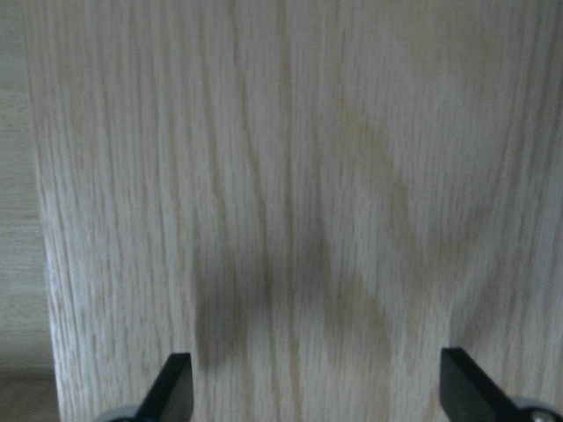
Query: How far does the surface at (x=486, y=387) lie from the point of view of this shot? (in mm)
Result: 116 millimetres
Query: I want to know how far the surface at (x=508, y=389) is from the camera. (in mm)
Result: 168 millimetres
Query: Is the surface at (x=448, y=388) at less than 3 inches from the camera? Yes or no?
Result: No
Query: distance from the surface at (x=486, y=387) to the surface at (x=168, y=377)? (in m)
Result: 0.094 metres
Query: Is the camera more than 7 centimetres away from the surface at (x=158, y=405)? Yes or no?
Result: Yes
